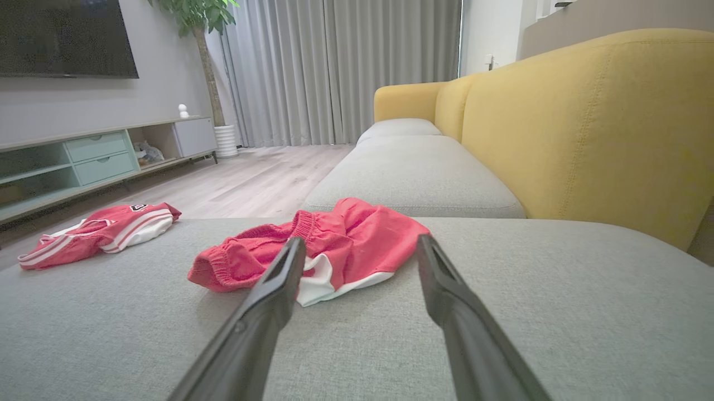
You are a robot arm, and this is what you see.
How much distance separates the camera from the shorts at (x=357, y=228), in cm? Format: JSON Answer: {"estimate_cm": 33}
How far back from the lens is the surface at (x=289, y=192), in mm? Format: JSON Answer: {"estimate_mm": 1884}
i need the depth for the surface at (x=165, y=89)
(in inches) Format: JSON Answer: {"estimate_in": 106}
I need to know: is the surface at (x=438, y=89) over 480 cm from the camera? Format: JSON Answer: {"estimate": false}
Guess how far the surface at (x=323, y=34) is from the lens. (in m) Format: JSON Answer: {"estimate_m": 3.28}
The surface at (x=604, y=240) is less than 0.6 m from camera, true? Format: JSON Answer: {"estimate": true}
